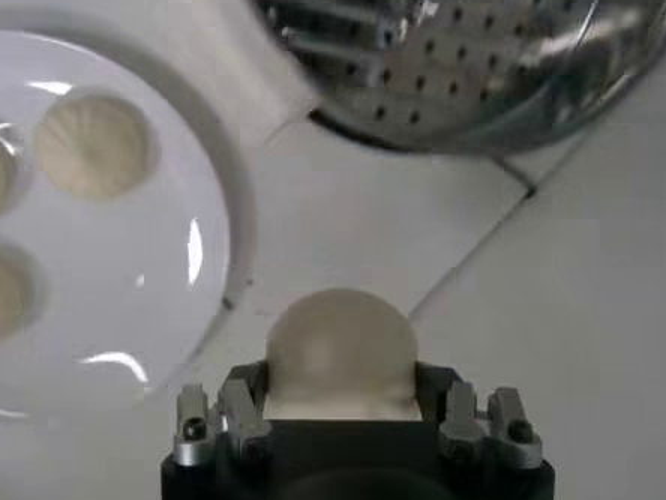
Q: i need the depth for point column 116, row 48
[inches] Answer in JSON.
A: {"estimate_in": 16}
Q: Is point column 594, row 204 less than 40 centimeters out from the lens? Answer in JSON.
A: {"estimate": false}
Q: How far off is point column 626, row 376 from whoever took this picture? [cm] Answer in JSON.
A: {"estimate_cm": 65}
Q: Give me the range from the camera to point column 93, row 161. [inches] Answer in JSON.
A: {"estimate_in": 16}
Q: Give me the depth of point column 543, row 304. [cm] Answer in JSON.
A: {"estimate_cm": 59}
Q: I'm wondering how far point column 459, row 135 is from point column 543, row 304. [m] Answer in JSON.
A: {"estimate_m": 0.32}
